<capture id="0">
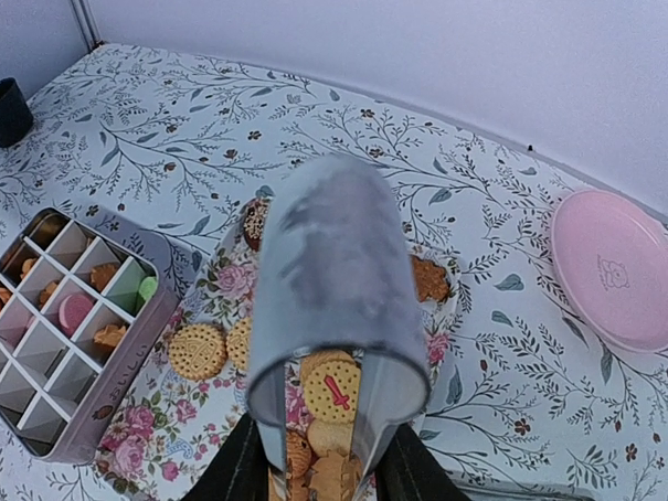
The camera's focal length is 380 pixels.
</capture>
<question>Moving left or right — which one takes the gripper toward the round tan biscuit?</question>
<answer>left</answer>
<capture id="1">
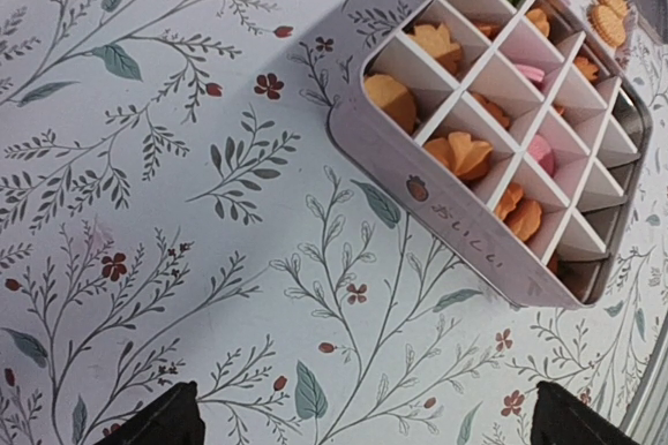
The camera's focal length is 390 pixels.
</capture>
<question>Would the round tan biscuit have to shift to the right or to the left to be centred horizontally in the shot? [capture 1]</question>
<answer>left</answer>
